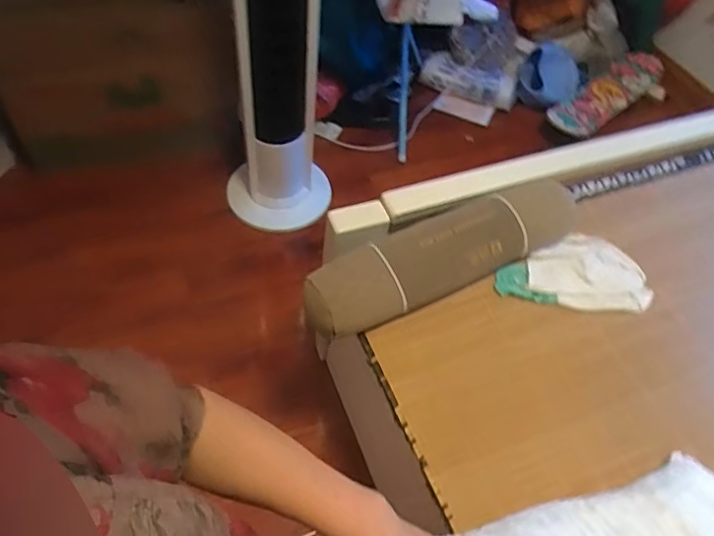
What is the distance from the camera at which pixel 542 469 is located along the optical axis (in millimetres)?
761

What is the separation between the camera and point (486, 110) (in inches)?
69.16

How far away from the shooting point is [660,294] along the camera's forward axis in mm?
953

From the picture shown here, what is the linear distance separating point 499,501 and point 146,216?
125.2cm

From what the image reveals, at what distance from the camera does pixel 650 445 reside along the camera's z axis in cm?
81.0

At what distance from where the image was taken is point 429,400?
80.2 centimetres

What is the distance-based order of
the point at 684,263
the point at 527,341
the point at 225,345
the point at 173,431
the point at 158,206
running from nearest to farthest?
the point at 173,431
the point at 527,341
the point at 684,263
the point at 225,345
the point at 158,206

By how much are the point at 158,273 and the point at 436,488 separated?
0.897 m

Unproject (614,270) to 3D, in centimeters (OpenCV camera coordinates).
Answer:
(42.7, 0.4, 95.3)

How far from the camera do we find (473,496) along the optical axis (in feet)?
2.437

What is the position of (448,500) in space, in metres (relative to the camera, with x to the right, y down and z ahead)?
(0.120, 0.309, 0.742)

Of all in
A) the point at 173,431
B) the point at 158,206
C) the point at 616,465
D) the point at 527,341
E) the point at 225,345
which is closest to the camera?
the point at 173,431

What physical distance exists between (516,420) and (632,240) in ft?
1.414

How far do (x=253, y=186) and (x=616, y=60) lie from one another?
1.323m

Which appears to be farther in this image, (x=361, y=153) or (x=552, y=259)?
(x=361, y=153)

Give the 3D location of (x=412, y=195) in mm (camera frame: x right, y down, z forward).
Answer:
(92, -123, 939)

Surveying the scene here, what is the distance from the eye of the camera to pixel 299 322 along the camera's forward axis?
54.38 inches

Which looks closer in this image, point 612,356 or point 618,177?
point 612,356

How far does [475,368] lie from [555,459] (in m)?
0.158

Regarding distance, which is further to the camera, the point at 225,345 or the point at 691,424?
the point at 225,345

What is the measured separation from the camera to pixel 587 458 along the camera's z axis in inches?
30.71

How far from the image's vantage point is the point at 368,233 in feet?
2.948

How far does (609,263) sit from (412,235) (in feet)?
1.129
